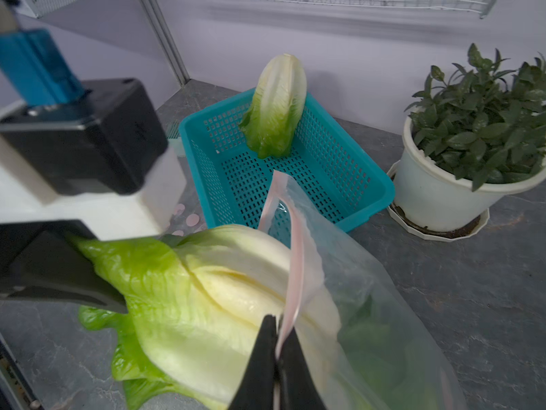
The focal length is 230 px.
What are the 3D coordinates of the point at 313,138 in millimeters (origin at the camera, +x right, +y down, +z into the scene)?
(84, -129, 472)

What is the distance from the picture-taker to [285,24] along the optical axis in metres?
0.489

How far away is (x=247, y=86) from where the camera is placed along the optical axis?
667mm

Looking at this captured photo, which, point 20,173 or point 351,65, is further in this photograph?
point 351,65

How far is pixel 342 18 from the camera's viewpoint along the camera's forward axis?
42.6 centimetres

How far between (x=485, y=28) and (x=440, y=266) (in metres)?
0.340

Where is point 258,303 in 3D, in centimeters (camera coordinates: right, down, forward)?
(-0.7, 4.2, 10.8)

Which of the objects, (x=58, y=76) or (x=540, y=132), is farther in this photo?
(x=540, y=132)

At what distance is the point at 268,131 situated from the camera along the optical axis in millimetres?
452

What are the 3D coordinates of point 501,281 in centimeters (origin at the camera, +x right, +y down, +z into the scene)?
(33.7, 10.4, 34.0)

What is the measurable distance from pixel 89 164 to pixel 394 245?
1.376 feet

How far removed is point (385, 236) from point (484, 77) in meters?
0.239

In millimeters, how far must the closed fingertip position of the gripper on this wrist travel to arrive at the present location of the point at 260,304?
14

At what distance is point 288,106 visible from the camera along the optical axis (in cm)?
42.7

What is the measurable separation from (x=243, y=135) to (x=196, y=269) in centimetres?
44.9

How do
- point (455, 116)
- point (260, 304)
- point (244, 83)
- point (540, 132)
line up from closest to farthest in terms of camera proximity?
point (260, 304) → point (540, 132) → point (455, 116) → point (244, 83)

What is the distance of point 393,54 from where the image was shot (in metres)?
0.420

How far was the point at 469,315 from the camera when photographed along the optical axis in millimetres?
325

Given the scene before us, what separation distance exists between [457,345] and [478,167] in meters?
0.220

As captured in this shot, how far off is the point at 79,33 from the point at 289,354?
0.767m

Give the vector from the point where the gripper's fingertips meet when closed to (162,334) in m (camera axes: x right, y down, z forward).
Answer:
(-0.056, 0.011, 0.019)

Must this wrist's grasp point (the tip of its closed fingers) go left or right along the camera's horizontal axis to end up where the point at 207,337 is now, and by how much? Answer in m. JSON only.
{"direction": "left", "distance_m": 0.032}

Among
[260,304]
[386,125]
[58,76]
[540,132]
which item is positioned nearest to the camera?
[58,76]

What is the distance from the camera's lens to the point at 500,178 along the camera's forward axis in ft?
0.866

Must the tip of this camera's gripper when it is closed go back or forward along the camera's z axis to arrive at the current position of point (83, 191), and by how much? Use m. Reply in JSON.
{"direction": "back", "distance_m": 0.024}

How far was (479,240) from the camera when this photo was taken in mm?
373

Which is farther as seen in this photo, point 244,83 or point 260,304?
point 244,83
